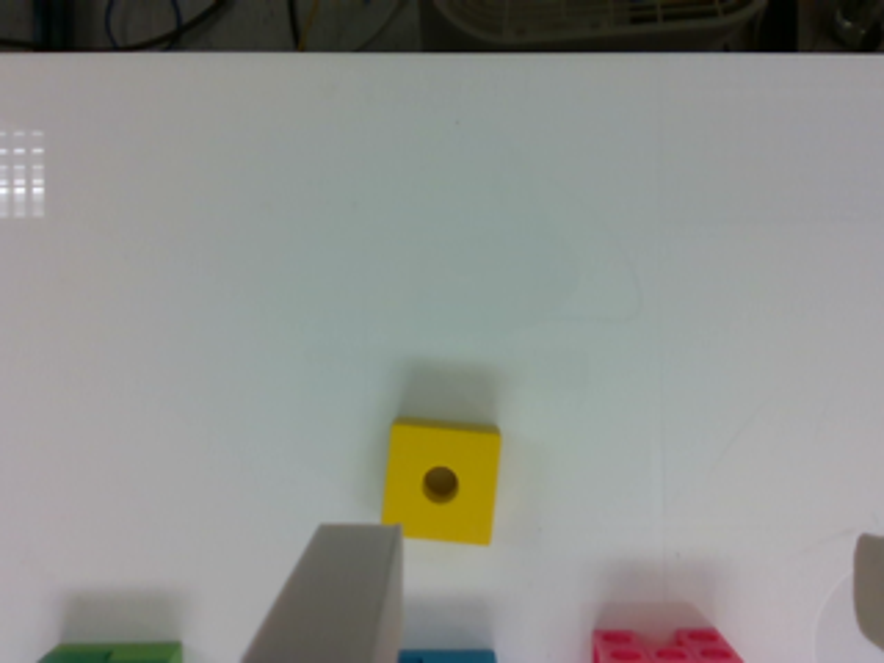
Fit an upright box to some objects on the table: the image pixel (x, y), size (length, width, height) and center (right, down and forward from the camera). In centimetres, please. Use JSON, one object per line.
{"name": "yellow block", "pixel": [440, 484], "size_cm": [5.1, 4.8, 2.7], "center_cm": [0.0, 6.5, 38.3]}

